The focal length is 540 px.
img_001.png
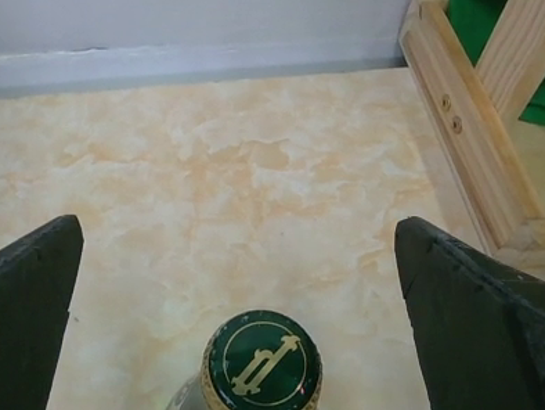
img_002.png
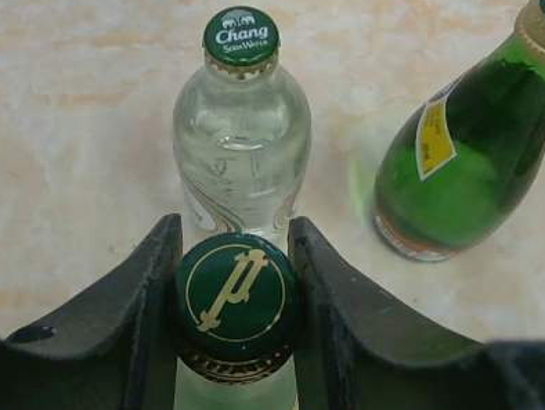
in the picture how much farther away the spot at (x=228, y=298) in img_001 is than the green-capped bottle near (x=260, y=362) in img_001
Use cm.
20.7 cm
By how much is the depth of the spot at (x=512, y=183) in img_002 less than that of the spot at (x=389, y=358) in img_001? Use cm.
7.9 cm
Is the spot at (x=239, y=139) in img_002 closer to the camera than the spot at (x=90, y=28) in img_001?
yes
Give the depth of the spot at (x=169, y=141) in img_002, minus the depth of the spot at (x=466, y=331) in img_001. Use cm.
24.9 cm
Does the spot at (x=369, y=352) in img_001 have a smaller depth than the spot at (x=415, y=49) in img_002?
yes
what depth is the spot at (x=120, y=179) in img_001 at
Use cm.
36.9 cm
